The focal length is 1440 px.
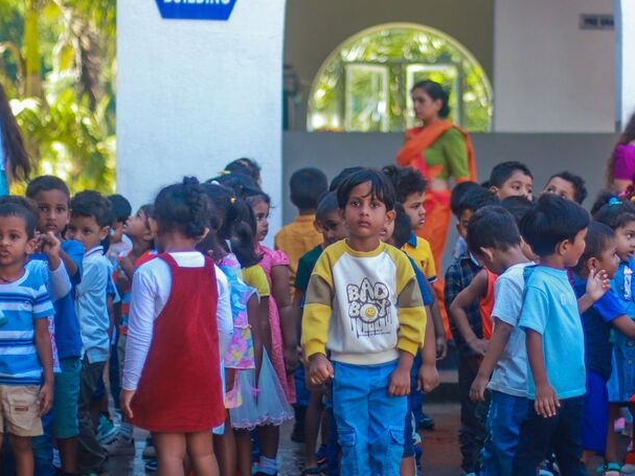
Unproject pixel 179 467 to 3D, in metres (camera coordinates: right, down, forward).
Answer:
(-0.52, 0.87, 5.49)

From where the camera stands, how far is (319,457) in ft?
22.7

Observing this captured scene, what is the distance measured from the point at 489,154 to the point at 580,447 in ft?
19.6

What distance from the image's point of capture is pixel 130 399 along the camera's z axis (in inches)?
215

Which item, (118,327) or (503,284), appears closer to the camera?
(503,284)

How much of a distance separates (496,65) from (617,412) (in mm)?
6019

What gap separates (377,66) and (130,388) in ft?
56.9

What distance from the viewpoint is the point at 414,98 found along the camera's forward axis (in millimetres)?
8777

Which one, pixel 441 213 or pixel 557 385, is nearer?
pixel 557 385

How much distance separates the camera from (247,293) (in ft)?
20.0

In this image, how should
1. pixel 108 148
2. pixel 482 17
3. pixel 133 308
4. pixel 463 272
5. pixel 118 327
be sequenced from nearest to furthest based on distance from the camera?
pixel 133 308 < pixel 463 272 < pixel 118 327 < pixel 482 17 < pixel 108 148

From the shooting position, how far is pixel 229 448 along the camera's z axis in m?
6.11

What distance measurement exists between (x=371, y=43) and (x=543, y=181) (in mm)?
11304

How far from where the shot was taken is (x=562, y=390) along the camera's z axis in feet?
18.1

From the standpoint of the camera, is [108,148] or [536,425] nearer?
[536,425]

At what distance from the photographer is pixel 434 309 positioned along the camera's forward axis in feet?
21.1

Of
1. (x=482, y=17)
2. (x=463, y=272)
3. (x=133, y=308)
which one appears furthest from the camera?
(x=482, y=17)

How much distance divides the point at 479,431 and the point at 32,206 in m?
2.17

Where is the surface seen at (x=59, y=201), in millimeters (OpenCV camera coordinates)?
(-1126, -160, 6317)

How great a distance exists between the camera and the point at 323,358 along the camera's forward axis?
5517 mm

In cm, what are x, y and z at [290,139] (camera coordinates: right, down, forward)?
(-21, -77, 1125)

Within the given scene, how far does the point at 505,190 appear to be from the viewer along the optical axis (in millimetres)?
7282

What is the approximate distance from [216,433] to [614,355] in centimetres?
200
